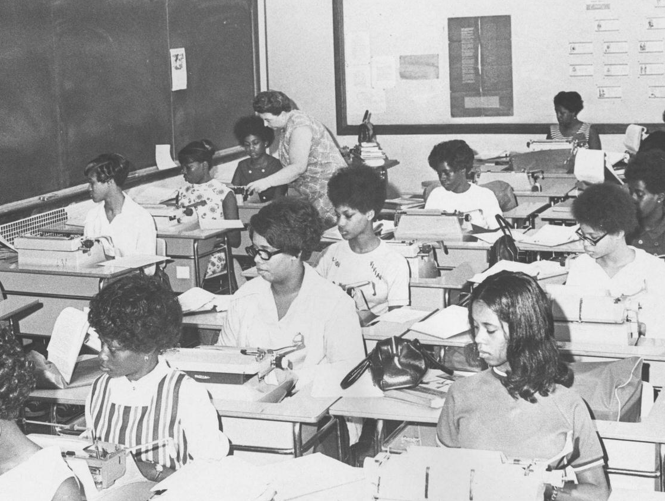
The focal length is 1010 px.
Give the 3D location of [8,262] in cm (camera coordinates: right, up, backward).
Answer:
(-163, -6, -511)

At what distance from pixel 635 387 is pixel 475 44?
6.16 m

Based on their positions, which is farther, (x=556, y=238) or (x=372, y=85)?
(x=372, y=85)

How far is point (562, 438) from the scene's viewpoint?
2376mm

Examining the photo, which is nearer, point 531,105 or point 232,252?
point 232,252

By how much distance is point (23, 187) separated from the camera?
5.87 metres

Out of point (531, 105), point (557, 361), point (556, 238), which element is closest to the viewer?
point (557, 361)

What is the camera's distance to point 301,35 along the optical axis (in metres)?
9.07

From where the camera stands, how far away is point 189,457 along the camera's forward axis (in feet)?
9.02

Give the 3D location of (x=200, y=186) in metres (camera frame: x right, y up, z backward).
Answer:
(-0.82, 0.40, -6.30)

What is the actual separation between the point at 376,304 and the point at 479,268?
1.04m

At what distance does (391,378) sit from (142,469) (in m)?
0.84

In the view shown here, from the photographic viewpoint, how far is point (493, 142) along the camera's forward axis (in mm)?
8636

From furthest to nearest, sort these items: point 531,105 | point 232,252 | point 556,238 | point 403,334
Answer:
1. point 531,105
2. point 232,252
3. point 556,238
4. point 403,334

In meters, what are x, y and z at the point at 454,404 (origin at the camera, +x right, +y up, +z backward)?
(0.30, -0.38, -2.51)

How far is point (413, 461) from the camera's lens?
2.08 m

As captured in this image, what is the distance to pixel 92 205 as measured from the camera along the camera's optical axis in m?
6.31

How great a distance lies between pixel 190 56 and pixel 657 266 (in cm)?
480

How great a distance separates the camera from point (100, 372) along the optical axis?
3.58 meters

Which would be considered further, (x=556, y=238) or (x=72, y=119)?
(x=72, y=119)

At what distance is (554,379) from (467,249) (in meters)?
2.89

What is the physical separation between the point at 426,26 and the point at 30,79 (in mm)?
3923

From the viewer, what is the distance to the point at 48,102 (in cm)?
608
